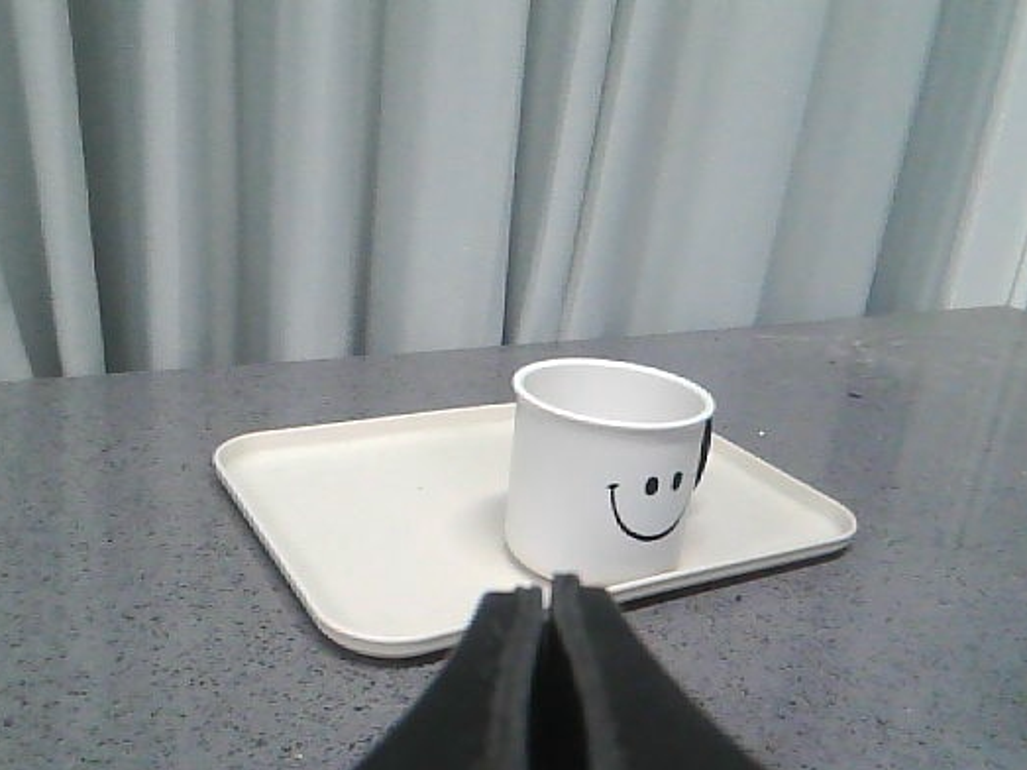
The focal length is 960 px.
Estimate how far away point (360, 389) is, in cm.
67.4
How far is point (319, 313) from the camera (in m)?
0.719
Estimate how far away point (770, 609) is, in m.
0.455
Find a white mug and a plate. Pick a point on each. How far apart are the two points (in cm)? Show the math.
White mug: at (609, 440), depth ≈ 40.8 cm
Plate: at (374, 511), depth ≈ 49.8 cm
Gap across the image ≈ 12.2 cm
Depth gap = 49.8 − 40.8 = 9.0 cm
Total distance = √(gap across the image² + depth gap²) = √(12.2² + 9.0²) = 15.2 cm
